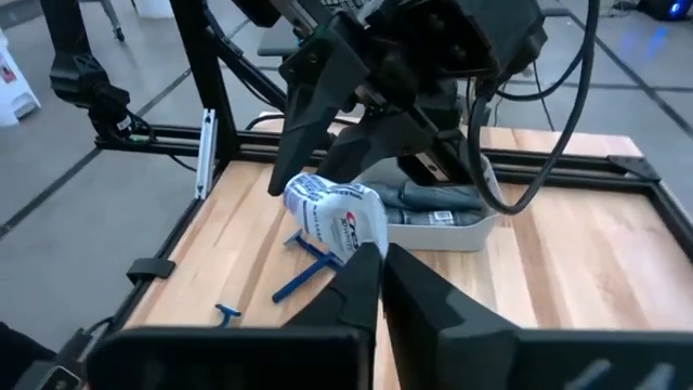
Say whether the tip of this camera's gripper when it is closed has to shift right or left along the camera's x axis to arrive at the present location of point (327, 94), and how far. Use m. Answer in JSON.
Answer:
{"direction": "left", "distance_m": 0.021}

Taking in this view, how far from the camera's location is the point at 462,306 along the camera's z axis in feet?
0.218

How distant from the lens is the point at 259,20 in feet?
0.661

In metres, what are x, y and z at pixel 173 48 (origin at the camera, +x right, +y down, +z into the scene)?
(-1.727, -1.474, 3.456)

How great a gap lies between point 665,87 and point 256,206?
3.408 m

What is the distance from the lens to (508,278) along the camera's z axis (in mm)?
465

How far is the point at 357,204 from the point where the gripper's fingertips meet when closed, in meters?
0.024

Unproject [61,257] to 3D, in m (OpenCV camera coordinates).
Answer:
(-1.340, 0.283, 1.624)

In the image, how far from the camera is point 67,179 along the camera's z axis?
2.045 meters

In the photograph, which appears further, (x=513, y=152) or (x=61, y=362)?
(x=513, y=152)

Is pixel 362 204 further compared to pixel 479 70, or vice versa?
pixel 479 70

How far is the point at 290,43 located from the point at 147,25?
13.263 feet

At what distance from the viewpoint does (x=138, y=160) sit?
7.080 ft

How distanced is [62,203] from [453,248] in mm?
2201

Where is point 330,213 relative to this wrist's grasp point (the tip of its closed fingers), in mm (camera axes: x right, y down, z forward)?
(-17, -12, 25)

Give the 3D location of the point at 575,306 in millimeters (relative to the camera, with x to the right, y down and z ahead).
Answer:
(285, 137, 435)

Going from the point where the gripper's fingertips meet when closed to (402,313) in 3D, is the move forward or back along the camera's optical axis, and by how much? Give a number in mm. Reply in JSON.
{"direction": "back", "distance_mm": 29}

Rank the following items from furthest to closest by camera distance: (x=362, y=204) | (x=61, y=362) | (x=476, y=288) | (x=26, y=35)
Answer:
(x=26, y=35) > (x=476, y=288) > (x=61, y=362) > (x=362, y=204)

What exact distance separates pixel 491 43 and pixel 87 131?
2.946 meters

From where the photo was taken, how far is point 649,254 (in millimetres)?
491

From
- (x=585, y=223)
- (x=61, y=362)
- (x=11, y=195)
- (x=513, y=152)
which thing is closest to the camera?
(x=61, y=362)

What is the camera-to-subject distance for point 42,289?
1494 mm

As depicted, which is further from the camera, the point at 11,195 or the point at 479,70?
the point at 11,195

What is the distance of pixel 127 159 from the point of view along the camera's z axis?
2.168 m

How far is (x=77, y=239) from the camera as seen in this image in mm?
1701

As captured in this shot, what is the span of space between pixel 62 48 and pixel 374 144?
0.683 metres

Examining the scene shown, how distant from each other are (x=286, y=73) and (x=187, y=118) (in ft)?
8.492
